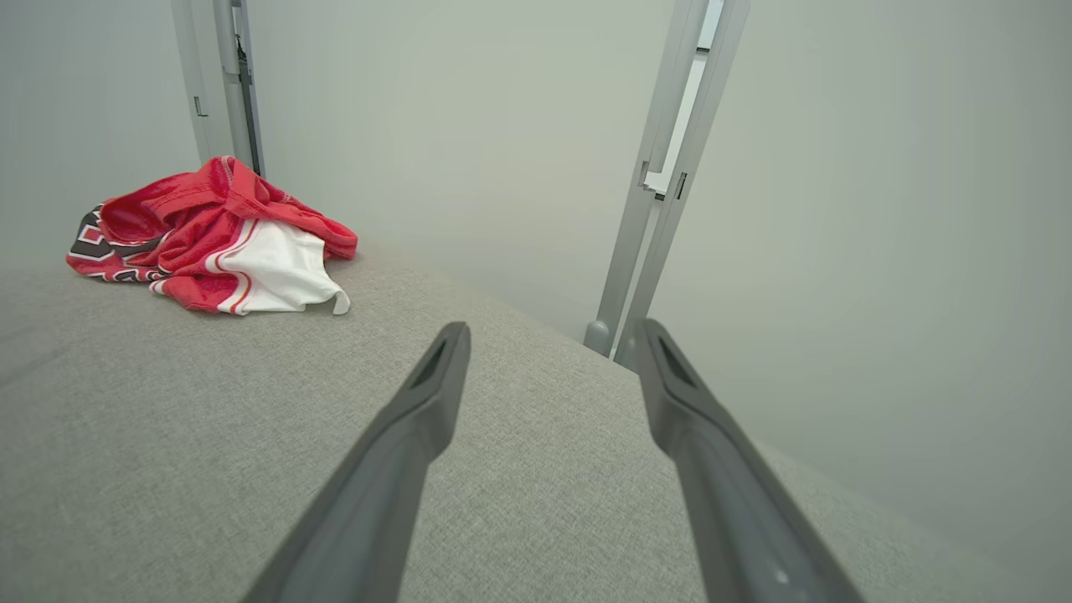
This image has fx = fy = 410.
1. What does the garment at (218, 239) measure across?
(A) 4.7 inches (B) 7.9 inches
B
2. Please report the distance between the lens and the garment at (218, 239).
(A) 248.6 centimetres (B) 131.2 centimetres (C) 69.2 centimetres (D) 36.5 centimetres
D
